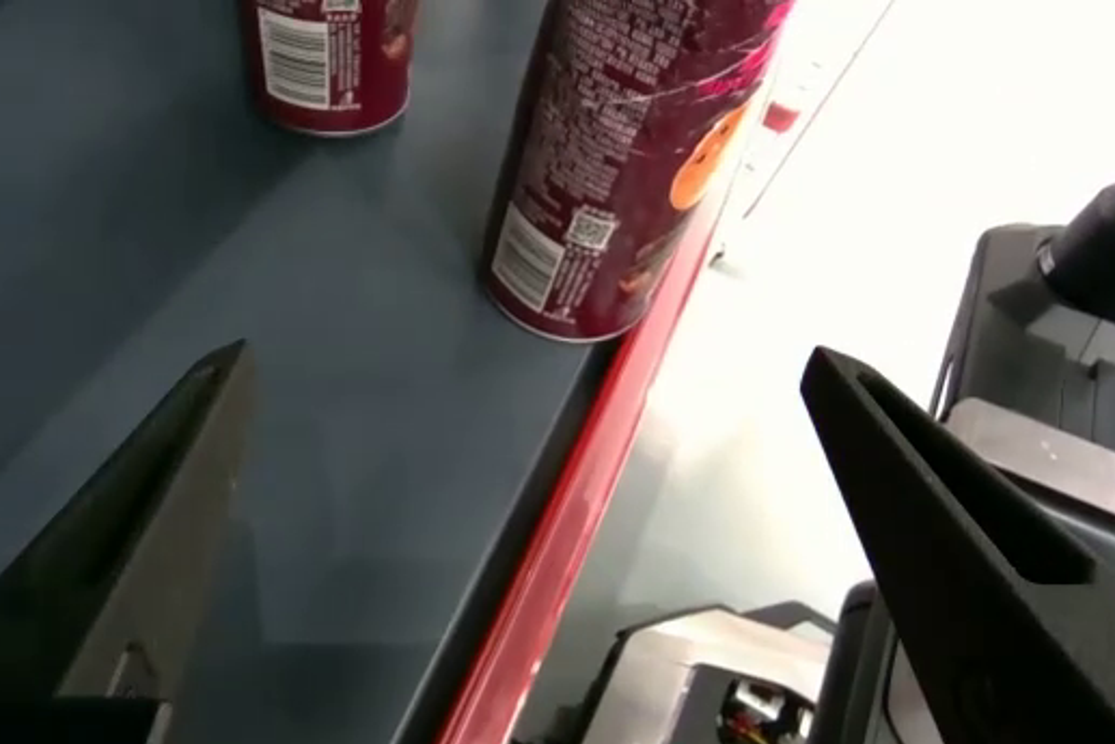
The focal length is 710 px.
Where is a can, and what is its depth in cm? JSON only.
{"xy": [652, 63], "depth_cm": 16.5}
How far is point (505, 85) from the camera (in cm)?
31.7
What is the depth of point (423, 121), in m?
0.299
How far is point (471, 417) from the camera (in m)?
0.232
